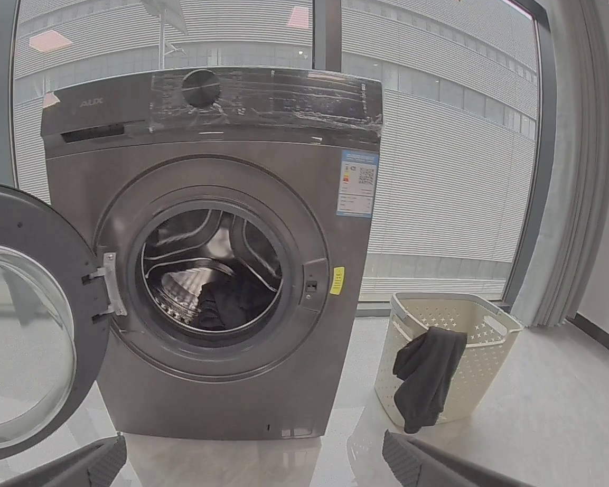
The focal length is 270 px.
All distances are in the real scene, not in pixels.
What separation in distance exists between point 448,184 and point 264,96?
1334 millimetres

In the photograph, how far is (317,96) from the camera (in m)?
0.43

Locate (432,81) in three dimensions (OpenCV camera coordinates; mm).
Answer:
(660, -826, 1292)

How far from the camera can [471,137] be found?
1417 millimetres

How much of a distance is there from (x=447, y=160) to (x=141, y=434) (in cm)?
175.9

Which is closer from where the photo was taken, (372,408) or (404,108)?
(372,408)

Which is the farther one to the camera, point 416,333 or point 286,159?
point 416,333

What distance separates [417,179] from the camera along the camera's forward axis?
1.40m

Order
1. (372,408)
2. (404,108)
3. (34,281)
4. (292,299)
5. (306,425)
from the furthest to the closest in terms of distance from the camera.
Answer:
(404,108)
(372,408)
(306,425)
(292,299)
(34,281)

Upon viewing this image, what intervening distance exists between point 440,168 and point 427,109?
0.30 metres

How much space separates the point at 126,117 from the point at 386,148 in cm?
119.1

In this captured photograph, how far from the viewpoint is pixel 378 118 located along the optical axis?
45.1 cm

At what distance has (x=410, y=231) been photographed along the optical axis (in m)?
1.46

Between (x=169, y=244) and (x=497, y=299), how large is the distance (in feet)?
6.85

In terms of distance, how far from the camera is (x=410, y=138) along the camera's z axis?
1.34m

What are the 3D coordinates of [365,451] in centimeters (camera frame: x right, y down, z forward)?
(19.5, 55.2, 61.8)

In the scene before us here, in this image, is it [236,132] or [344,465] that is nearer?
[236,132]

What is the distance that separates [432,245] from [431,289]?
269 mm

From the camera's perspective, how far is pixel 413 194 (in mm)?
1413

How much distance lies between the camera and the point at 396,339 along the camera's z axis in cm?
75.8

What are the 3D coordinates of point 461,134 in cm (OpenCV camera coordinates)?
(85.0, -60.2, 139.8)

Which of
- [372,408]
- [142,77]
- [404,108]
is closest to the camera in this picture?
[142,77]

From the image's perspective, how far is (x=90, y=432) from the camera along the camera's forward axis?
0.49 metres
